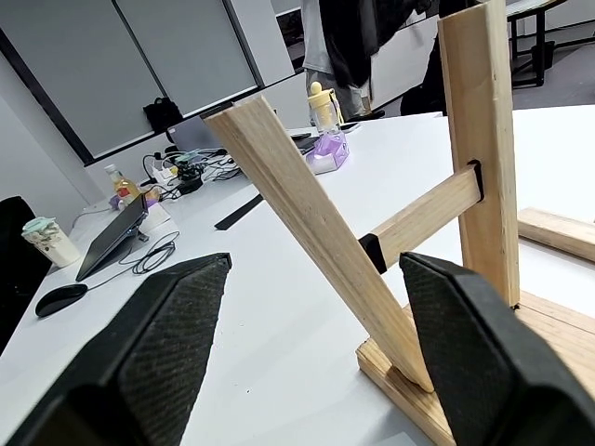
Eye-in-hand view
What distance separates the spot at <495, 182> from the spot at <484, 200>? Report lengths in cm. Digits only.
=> 1.4
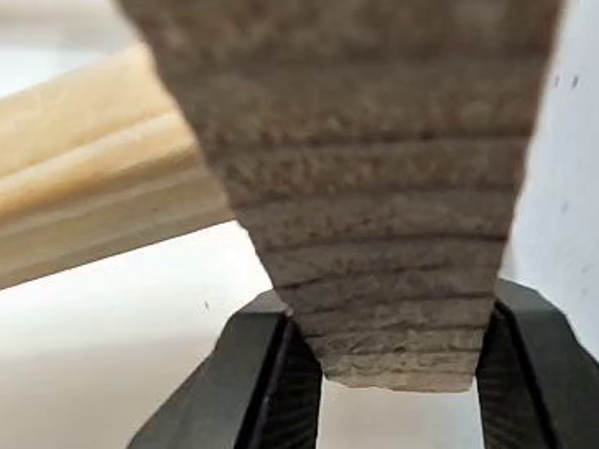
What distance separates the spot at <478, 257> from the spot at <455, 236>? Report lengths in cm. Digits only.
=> 0.5
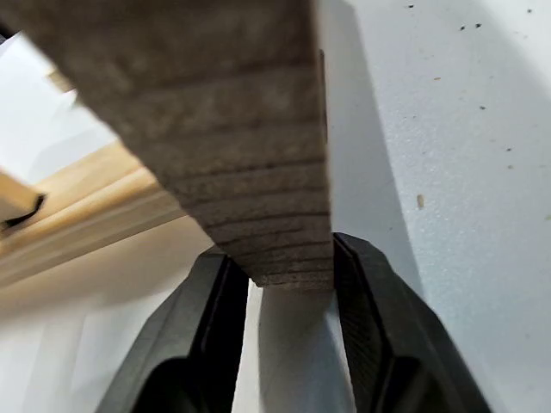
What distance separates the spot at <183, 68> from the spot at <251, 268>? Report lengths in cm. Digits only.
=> 5.5
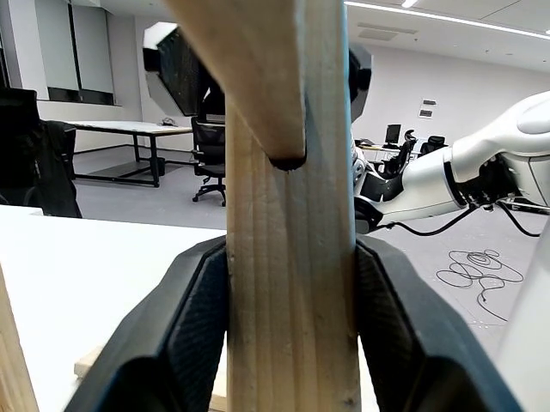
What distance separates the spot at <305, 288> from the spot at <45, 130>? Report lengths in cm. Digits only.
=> 143.9
